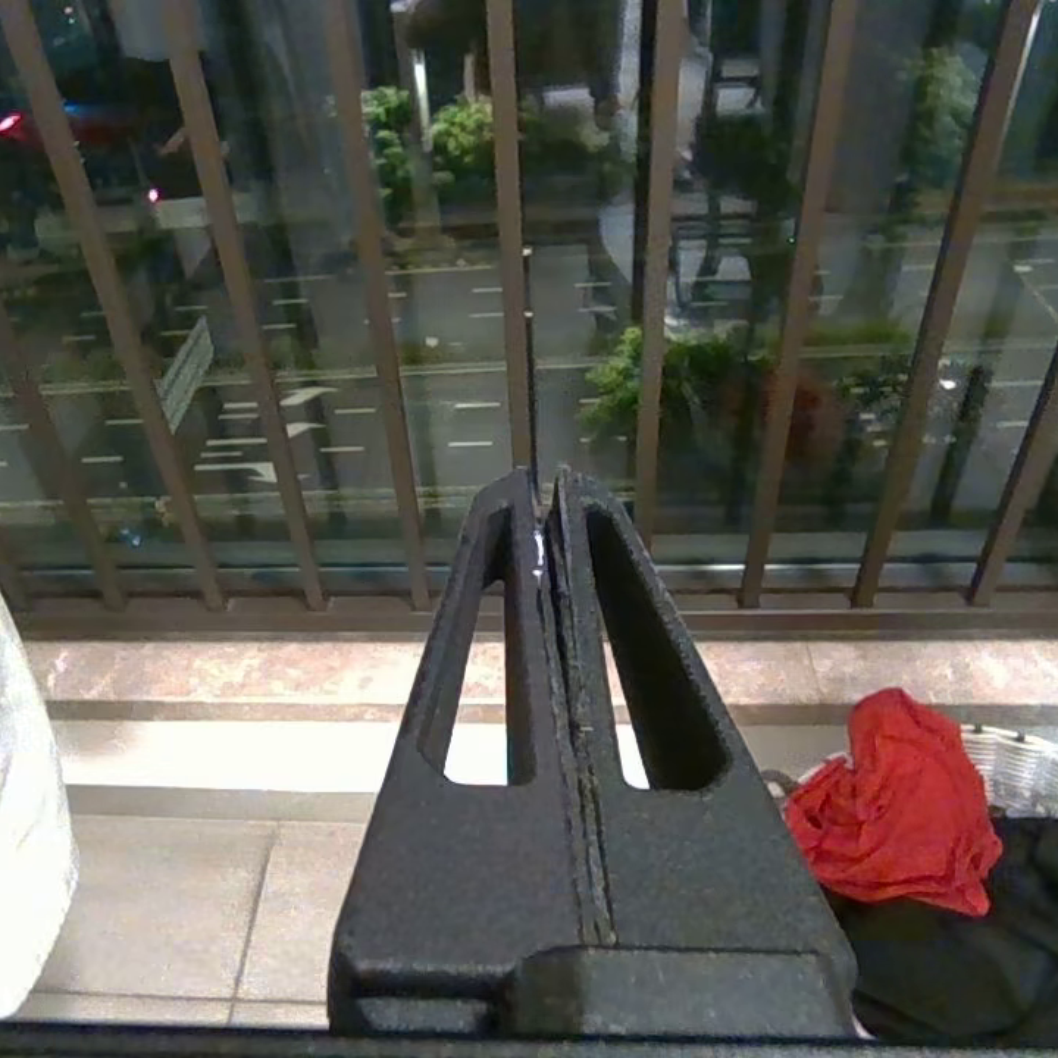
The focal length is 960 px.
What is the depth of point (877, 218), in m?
0.825
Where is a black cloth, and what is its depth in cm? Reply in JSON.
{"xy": [999, 939], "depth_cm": 78.3}
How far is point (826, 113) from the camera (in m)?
0.767
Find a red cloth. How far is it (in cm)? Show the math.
Pixel: (897, 823)
Endpoints: (884, 903), (910, 695)
Span in pixels = √((910 - 884)² + (903 - 695)²) = 210 px
Actual span ≈ 17.9 cm
Distance from the camera = focal length × actual span / span in pixels = 960 × 17.9 / 210 = 81.8 cm
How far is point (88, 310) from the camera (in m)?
0.978
